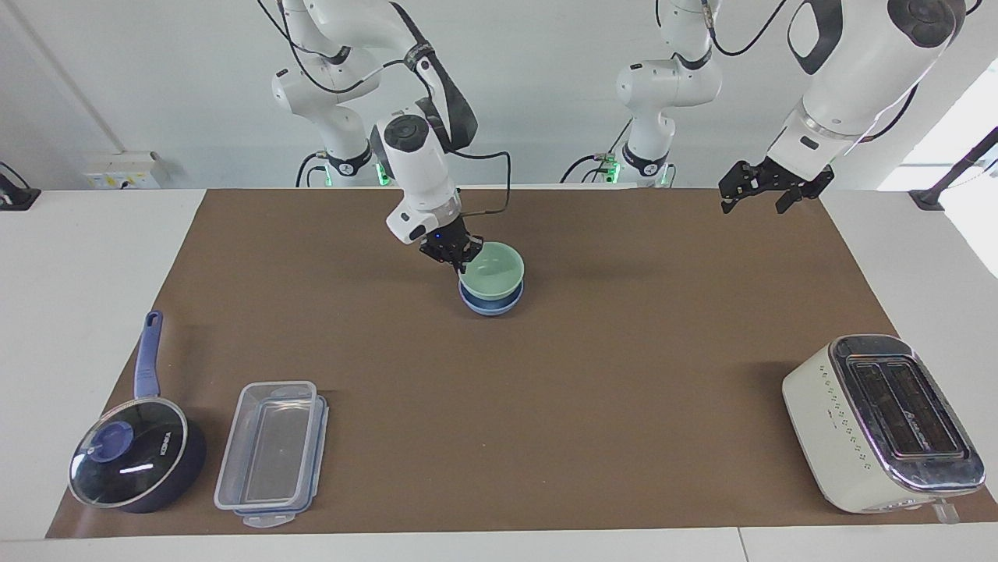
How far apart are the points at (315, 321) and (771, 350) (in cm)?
95.1
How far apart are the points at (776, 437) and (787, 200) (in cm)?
43.6
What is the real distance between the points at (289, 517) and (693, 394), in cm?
75.3
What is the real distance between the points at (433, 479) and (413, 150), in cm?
55.0
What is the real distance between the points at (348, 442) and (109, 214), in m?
0.869
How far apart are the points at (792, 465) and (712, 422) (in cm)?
14.6
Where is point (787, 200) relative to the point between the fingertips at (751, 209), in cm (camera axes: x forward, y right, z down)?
-2.1, 4.6, -1.0
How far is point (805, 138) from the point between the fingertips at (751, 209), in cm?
20.8
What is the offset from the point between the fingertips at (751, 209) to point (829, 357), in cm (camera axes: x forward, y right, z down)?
1.6, 13.9, 24.4
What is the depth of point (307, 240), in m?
1.136
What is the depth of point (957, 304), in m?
1.074
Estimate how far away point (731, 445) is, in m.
0.871
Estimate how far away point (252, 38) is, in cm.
152.4
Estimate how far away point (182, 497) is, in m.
0.800
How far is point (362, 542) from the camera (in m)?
0.772
